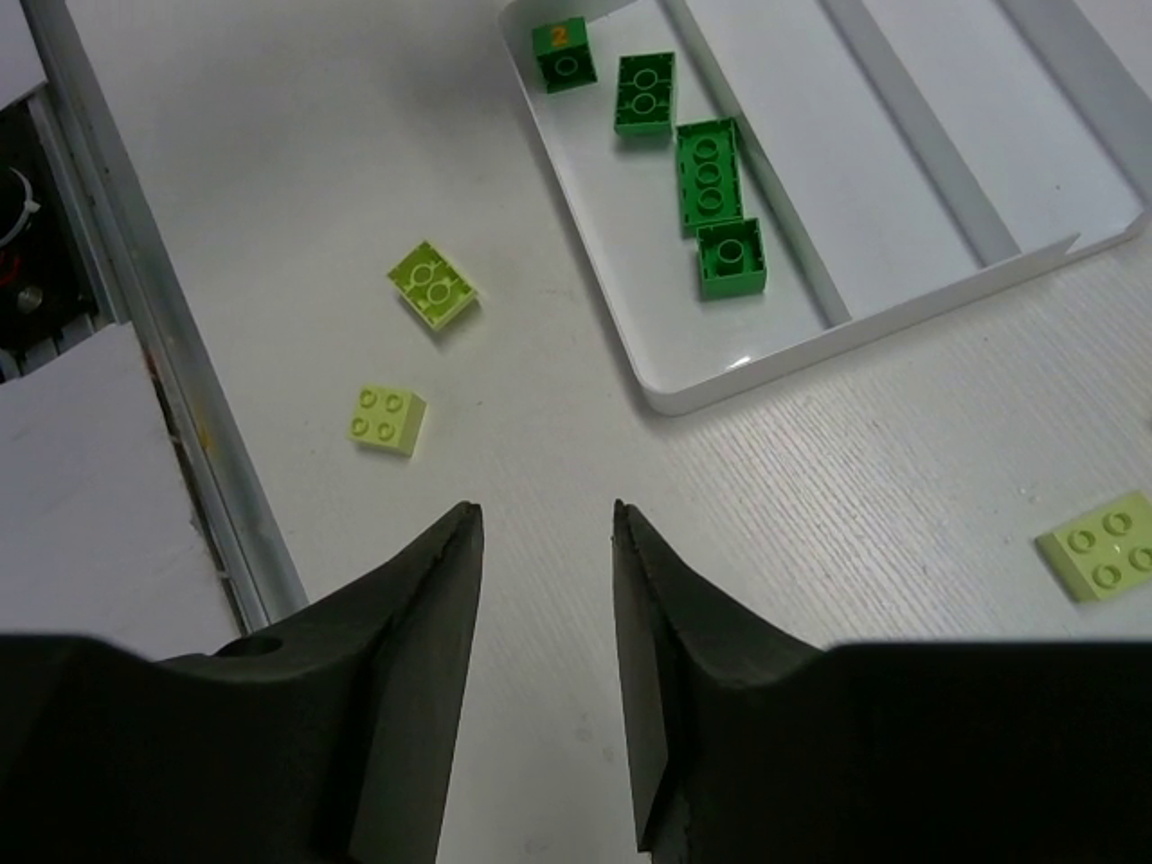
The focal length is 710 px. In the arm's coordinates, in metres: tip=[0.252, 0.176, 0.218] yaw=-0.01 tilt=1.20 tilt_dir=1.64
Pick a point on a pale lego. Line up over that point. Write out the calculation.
Pale lego: pixel (1107, 546)
Going straight down, the gripper lands at: (646, 602)
Error right in the picture ~ 0.195 m
Error up in the picture ~ 0.019 m
Picture right, in the arm's axes = (cos(yaw), sin(yaw)) = (cos(-0.01), sin(-0.01)) = (1.000, -0.010)
Picture up, in the arm's axes = (-sin(yaw), cos(yaw)) = (0.010, 1.000)
Move = error right * picture right + error up * picture up = 0.195 * (1.000, -0.010) + 0.019 * (0.010, 1.000) = (0.195, 0.017) m
Target = tip + move = (0.252, 0.176) + (0.195, 0.017) = (0.447, 0.193) m
Length of the move = sqrt(0.195**2 + 0.017**2) = 0.196 m
Lined up to begin with (within 0.02 m)? 0.196 >= 0.02, so no
